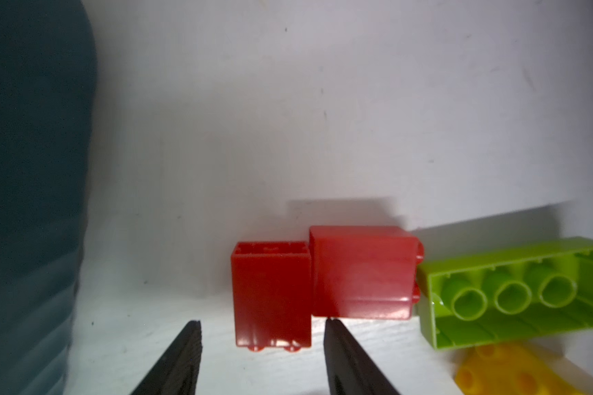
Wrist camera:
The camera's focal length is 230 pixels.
Q1. If I draw an arrow from the gripper to the green brick near (510,291), does it point left or right?
Options: right | left
A1. right

Q2. A gripper heading camera-left to come level with the yellow brick near (510,380) halts here. Which error is this, overshot or stopped short?
Options: stopped short | overshot
A2. overshot

Q3. A gripper sweeps horizontally across the image from the right edge to the left edge. Which does it pass first, the red brick near (271,295) or the green brick near (510,291)?
Options: the red brick | the green brick
A3. the green brick

Q4. Which side of the yellow brick near (510,380), right or left in the camera view, faces away from the red brick near (271,295)?
Options: left | right
A4. right

